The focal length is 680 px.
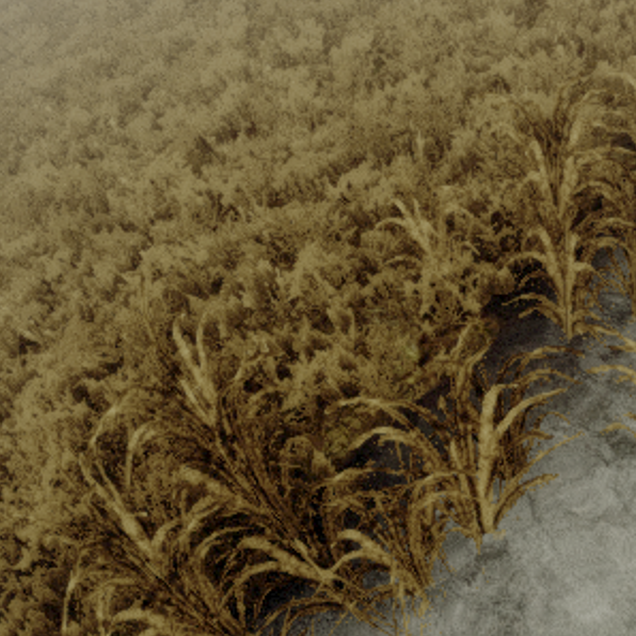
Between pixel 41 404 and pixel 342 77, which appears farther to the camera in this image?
pixel 342 77

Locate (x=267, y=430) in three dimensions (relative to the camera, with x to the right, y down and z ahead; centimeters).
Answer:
(-39, 78, 541)

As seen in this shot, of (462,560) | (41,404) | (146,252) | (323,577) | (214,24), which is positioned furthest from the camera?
(214,24)

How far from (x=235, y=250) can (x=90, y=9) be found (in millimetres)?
8139

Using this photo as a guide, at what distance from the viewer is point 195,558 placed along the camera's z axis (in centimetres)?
385

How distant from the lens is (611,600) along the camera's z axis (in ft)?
14.5

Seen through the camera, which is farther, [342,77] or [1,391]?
[342,77]

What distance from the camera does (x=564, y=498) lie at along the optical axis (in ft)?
15.6

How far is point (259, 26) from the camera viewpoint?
9.39m

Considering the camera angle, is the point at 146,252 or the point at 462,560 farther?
the point at 146,252

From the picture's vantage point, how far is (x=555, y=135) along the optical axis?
4497mm

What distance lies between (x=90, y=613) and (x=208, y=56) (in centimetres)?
690

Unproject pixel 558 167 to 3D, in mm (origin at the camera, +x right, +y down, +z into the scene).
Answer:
(1674, -1082, 4740)

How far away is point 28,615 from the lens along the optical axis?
4.84 m

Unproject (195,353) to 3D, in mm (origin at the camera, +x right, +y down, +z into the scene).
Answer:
(-1111, 257, 6256)

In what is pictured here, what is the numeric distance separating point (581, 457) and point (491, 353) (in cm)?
95

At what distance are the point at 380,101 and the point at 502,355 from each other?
2.94m

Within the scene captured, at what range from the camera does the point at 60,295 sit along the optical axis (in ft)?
23.9

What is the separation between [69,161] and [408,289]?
588cm

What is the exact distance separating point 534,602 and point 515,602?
11 centimetres

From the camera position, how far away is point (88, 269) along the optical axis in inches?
290

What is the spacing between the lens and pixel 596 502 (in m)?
4.69

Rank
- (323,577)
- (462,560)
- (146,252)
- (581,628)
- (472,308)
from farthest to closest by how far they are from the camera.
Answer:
1. (146,252)
2. (472,308)
3. (462,560)
4. (581,628)
5. (323,577)
